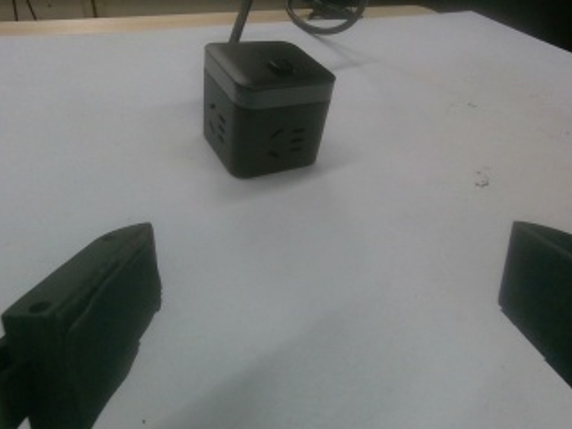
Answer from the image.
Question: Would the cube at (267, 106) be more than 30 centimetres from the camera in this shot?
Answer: No

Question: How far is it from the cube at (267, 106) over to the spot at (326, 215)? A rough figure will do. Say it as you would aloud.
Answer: Seven centimetres

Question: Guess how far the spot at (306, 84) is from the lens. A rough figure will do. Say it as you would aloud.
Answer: Twenty centimetres

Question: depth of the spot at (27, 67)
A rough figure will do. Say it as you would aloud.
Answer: Twenty-eight centimetres

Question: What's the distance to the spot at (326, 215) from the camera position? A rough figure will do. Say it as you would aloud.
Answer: Twenty-two centimetres

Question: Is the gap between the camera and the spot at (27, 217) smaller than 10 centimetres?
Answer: No

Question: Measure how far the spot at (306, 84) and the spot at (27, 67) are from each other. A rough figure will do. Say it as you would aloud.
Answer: Twenty-two centimetres

